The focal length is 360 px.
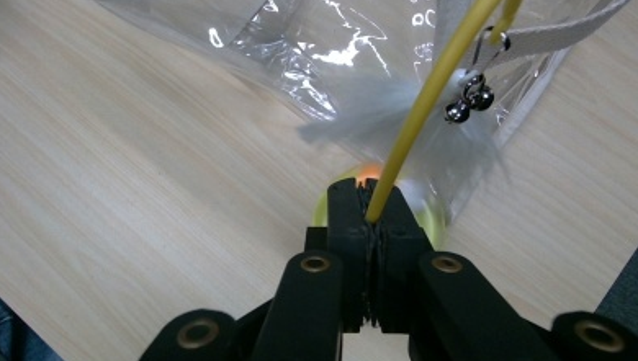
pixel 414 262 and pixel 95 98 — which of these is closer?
pixel 414 262

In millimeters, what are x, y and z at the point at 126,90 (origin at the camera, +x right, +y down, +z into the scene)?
(-168, -79, 316)

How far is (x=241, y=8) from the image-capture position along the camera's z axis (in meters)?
0.323

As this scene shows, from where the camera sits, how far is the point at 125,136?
30.8 centimetres

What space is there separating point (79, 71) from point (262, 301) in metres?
0.261

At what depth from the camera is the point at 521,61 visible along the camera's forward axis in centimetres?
29.5

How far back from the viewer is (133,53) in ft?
1.056

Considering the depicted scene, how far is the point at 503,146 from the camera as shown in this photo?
28.4cm

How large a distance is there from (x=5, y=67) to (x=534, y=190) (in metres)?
0.470

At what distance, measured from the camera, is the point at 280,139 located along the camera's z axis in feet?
0.978

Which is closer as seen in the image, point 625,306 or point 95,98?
point 95,98

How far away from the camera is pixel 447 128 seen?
28.9 centimetres

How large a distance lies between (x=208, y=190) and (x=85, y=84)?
15.1 cm

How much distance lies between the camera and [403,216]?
3.59 inches

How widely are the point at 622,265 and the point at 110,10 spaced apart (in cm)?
48.1

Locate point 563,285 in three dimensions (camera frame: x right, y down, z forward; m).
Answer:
(0.187, 0.080, 0.262)

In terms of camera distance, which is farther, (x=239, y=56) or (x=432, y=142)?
(x=239, y=56)

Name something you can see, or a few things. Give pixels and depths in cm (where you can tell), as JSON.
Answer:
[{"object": "grey feather", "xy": [368, 113], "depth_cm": 29.7}, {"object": "thin yellow rod", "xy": [429, 89]}]
